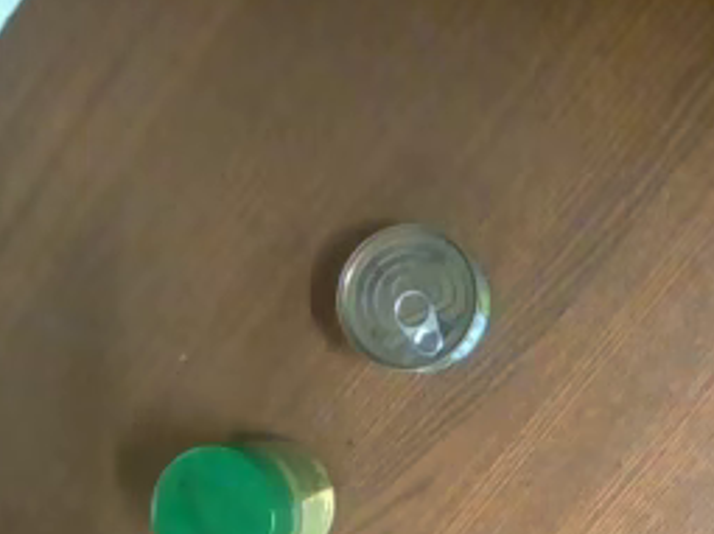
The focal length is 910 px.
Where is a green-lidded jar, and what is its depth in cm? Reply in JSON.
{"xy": [247, 499], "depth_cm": 42.2}
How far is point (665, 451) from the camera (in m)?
0.444
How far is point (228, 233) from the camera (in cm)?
54.0
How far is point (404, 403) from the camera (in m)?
0.491
